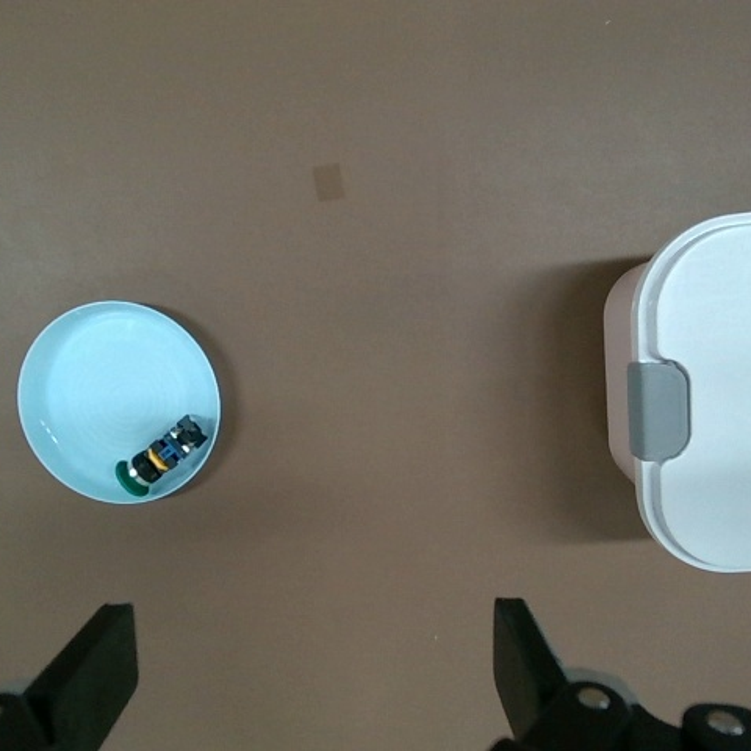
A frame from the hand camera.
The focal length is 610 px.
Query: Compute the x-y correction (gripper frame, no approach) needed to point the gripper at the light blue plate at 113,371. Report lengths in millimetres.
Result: left by 213, up by 38
